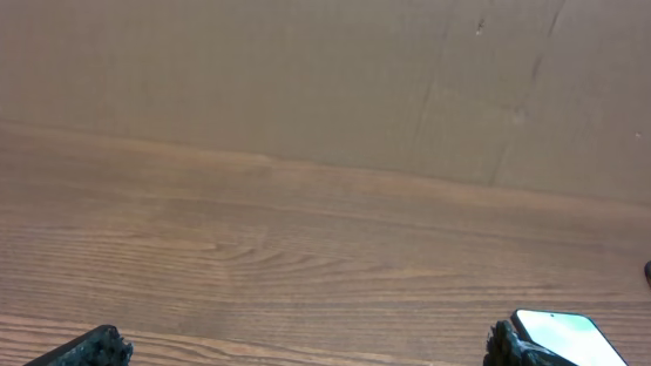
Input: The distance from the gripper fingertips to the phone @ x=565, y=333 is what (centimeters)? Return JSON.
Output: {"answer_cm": 34.3}
